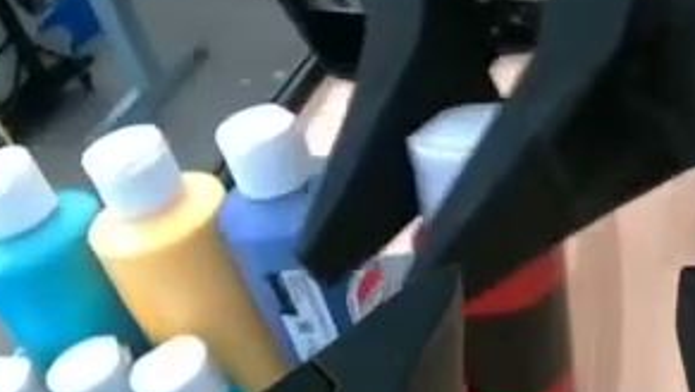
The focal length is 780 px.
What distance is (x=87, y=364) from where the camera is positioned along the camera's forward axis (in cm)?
29.8

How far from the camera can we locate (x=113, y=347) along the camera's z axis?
11.90 inches

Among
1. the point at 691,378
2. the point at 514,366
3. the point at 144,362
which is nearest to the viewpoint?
the point at 691,378

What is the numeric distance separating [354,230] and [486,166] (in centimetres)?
3.3

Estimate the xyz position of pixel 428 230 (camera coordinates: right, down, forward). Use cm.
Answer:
(1.5, 0.6, 13.8)

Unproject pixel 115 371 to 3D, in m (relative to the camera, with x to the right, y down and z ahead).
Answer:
(-0.078, 0.061, 0.293)

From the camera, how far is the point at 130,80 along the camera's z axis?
116.48 inches

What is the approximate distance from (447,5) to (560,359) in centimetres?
8.3

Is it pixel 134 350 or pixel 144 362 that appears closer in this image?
pixel 144 362

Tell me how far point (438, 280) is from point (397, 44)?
78mm

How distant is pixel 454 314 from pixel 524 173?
0.158 ft

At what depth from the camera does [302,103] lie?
0.654 meters

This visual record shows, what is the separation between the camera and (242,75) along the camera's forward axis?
9.490 feet

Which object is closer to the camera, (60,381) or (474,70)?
(474,70)

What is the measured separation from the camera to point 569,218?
0.478ft

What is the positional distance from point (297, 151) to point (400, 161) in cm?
11.1

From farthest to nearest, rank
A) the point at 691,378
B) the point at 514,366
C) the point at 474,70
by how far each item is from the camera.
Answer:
the point at 474,70 → the point at 514,366 → the point at 691,378

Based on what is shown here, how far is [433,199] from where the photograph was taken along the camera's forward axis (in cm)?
15.3

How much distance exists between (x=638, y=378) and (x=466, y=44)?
0.221m

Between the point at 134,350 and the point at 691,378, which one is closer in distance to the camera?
the point at 691,378

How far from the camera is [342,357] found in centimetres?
8.0

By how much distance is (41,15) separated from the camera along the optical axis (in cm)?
316.9

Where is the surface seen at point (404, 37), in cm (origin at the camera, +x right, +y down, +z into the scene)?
(1.3, -3.4, 16.5)
